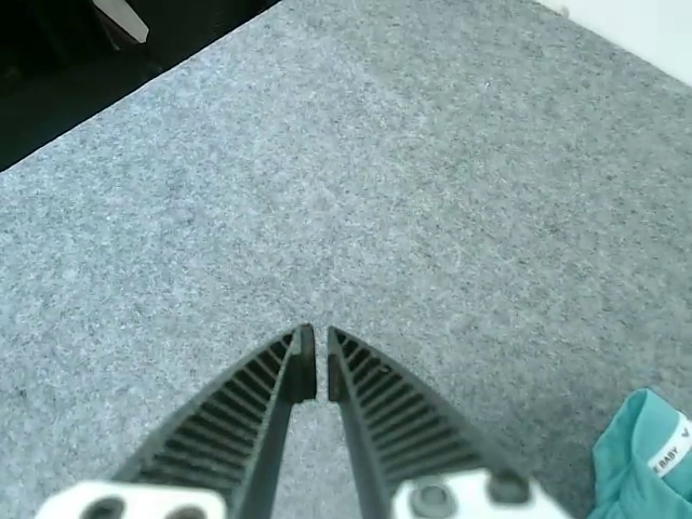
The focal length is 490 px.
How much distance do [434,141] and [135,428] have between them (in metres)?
0.282

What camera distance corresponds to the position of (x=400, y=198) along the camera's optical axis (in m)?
0.352

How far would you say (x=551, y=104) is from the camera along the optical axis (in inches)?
15.35

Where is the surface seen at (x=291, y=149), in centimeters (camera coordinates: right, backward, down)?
(-4.1, -37.0, -8.4)

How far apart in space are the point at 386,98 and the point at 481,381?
231 millimetres

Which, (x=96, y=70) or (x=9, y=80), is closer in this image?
(x=96, y=70)

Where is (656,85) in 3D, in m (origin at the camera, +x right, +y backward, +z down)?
(0.253, -0.396, -0.142)

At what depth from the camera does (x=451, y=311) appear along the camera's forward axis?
0.313 metres

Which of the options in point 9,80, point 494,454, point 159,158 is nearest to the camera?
point 494,454

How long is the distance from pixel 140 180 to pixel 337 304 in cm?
17.4

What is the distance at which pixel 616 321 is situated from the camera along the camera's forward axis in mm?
309

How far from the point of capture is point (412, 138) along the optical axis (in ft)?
1.232

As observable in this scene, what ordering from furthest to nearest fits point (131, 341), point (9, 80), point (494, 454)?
point (9, 80)
point (131, 341)
point (494, 454)

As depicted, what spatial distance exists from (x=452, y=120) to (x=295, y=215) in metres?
0.148

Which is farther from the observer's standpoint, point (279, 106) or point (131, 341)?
point (279, 106)

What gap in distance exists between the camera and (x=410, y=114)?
1.267 feet

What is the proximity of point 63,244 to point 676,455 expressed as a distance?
1.265 ft

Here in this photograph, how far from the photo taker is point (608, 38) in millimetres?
422

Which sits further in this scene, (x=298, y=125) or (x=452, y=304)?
(x=298, y=125)

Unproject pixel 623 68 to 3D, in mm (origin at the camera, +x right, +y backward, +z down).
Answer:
(231, -406, -159)

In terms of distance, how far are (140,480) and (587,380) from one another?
281 millimetres

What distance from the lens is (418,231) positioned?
340 millimetres

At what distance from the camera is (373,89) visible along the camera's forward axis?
0.398m
